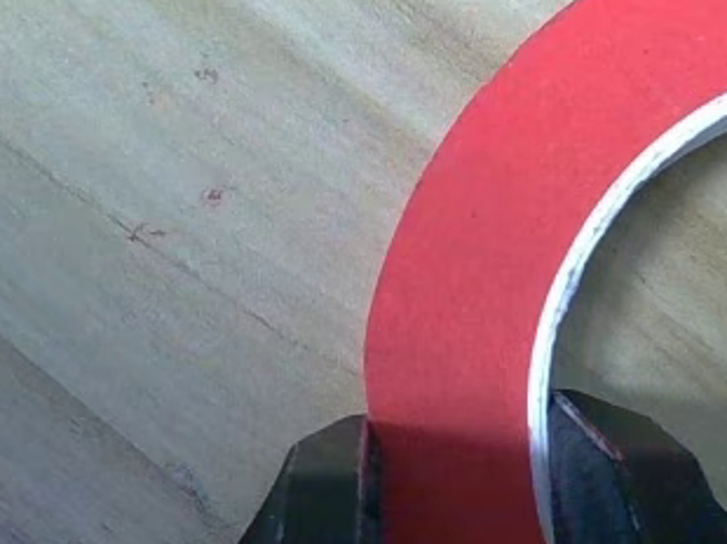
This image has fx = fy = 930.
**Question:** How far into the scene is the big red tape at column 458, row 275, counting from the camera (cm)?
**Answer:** Relative to the camera, the big red tape at column 458, row 275 sits at a depth of 10.0 centimeters.

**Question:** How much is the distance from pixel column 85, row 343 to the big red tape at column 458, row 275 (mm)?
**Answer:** The distance from pixel column 85, row 343 to the big red tape at column 458, row 275 is 44 millimeters.

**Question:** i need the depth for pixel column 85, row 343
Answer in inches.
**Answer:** Looking through the camera, pixel column 85, row 343 is about 4.2 inches away.

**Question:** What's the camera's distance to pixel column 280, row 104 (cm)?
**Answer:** Pixel column 280, row 104 sits 11.3 centimeters from the camera.

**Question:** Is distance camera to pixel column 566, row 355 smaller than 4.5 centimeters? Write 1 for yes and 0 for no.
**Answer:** 0

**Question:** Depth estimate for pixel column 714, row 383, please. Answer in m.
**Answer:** The distance between the lens and pixel column 714, row 383 is 0.106 meters.

